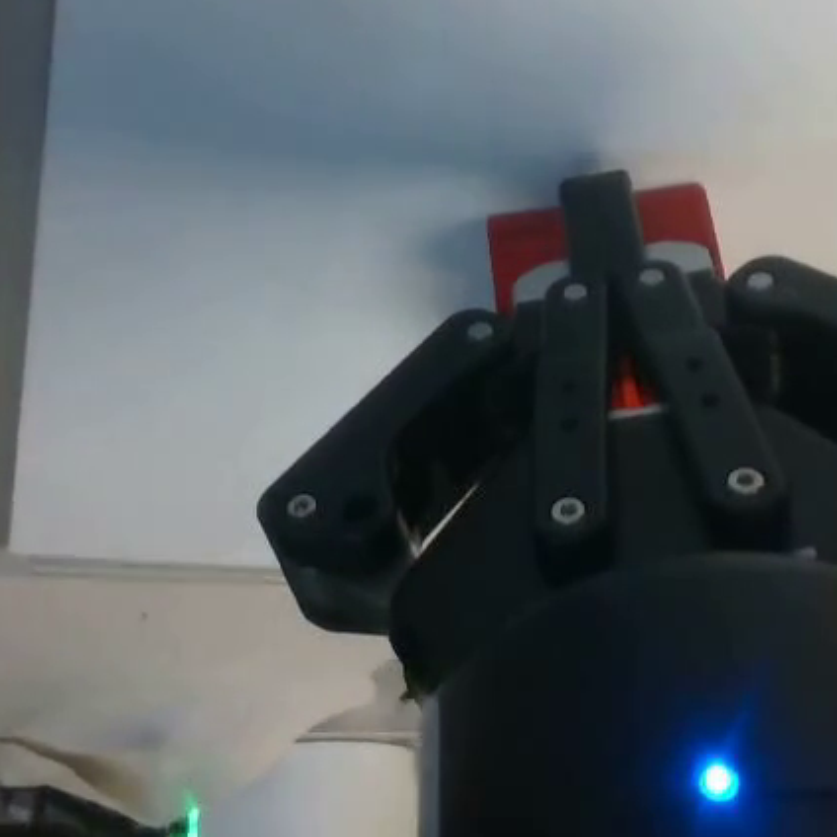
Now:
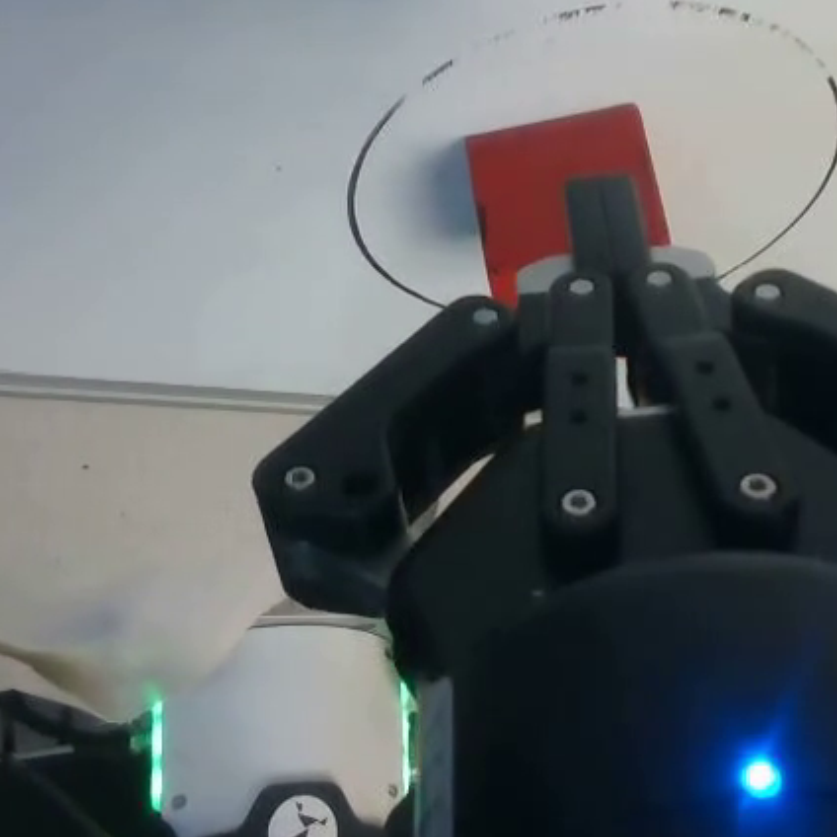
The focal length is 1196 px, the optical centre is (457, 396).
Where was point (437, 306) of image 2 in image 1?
hidden
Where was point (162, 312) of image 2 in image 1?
[236, 516]
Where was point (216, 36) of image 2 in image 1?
[316, 331]
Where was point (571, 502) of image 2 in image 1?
moved
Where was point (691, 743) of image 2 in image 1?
on the gripper
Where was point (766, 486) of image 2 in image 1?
moved
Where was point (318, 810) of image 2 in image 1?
out of view
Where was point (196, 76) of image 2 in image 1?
[293, 357]
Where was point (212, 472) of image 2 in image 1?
[265, 623]
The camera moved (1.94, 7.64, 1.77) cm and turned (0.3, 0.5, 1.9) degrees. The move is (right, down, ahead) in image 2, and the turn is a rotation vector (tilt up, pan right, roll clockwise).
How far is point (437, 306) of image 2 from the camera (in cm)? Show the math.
In image 1: hidden, so can't triangulate
Estimated depth: about 42.1 cm
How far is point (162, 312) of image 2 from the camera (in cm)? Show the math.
In image 1: (236, 516)
Lens distortion: small
Without the rotation = (236, 516) rotated by (-0.3, -0.5, -1.9) degrees = (229, 530)
Disparity in y = 530 - 312 = 218 px
Pixels from centre = 530 - 396 = 134 px
Depth = (focal length * move down - pixels from centre * move ahead) / disparity = (1196 * 7.64 - 134 * 1.77) / 218 = (9137.44 - 237.18) / 218 = 8900.26 / 218 = 40.8 cm
